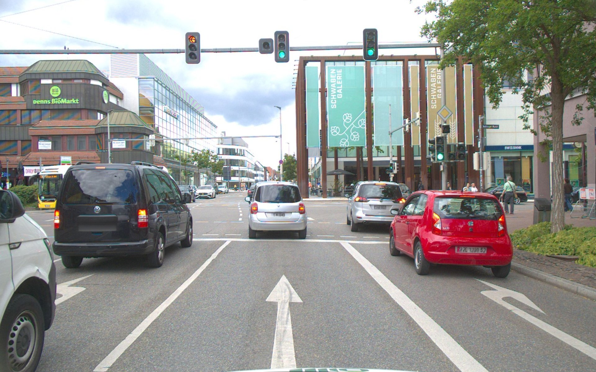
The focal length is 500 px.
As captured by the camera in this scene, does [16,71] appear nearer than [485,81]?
No

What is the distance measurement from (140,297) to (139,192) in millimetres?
2437

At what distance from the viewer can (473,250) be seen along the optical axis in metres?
8.37

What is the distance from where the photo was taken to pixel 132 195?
10.5 metres

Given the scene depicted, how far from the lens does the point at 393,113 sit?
48.0 m

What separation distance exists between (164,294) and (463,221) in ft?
16.4

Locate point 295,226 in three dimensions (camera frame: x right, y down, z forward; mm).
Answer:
(-190, 1105, 13470)

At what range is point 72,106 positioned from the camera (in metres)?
60.1

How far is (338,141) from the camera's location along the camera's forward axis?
156 ft

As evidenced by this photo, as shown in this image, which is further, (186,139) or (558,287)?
(186,139)

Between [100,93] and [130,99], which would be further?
[130,99]

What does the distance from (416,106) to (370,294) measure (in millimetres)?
42953

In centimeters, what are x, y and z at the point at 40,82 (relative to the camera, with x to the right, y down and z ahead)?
(-3149, -1151, 6017)

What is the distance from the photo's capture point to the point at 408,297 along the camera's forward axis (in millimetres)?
6960

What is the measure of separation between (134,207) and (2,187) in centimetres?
515

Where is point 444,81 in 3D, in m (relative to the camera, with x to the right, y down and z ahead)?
(13.58, -9.35, 48.19)

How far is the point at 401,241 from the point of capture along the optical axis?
10589 mm

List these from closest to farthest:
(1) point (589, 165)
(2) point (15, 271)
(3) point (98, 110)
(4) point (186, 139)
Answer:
(2) point (15, 271) < (1) point (589, 165) < (4) point (186, 139) < (3) point (98, 110)

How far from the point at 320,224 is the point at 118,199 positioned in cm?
1009

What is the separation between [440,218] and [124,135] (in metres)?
51.2

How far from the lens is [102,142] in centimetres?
5446

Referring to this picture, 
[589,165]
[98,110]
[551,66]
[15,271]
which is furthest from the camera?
[98,110]

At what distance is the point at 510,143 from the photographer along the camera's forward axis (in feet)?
165
